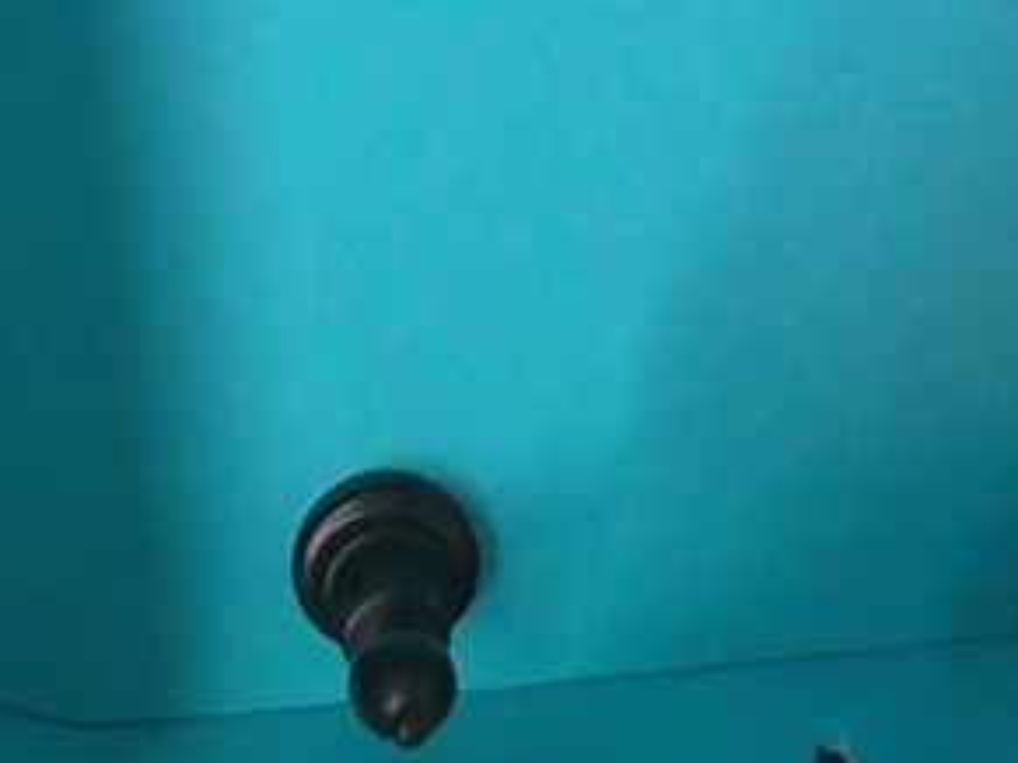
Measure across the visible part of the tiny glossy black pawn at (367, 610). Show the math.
Real span ≈ 1.6 cm
Edge pixels: (306, 610), (463, 610)
Apparent span = 463 - 306 = 157 px
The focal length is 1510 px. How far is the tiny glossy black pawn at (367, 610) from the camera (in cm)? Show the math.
Depth = focal length · real span / apparent span = 1510 · 1.6 / 157 = 15.4 cm
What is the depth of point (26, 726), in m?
0.16
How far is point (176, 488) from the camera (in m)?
0.15
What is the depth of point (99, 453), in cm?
15.3
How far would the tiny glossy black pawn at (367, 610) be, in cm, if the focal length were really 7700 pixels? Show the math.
Depth = focal length · real span / apparent span = 7700 · 1.6 / 157 = 78.5 cm
